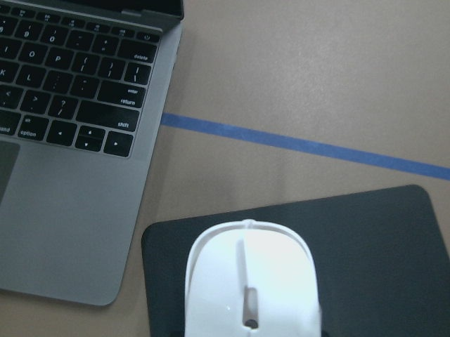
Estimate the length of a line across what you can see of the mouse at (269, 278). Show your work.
Physical size ≈ 7.4 cm
Opposite edges: (185, 278), (316, 278)
Size in pixels = 316 - 185 = 131 px
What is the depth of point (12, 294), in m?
0.199
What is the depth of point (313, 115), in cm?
25.1
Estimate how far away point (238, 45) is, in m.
0.261
